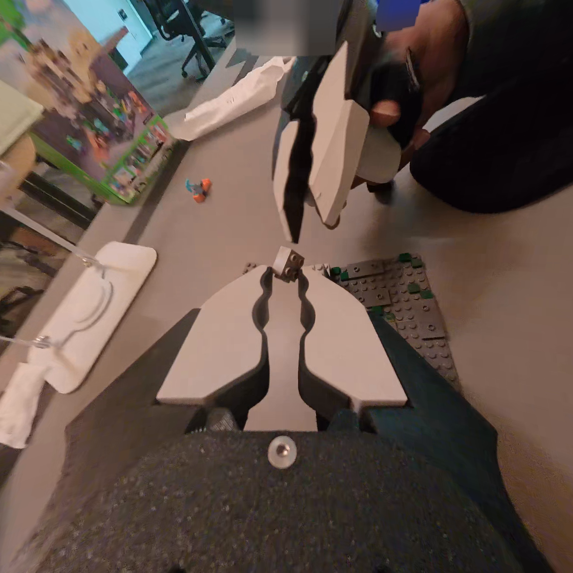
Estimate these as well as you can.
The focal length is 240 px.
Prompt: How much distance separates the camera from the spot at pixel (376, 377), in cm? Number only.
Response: 7

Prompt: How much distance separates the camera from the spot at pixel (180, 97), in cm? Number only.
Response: 282

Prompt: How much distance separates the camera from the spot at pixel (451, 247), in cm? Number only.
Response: 22

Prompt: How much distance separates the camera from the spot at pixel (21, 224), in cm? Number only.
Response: 125

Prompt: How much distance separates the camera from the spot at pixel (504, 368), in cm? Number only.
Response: 17

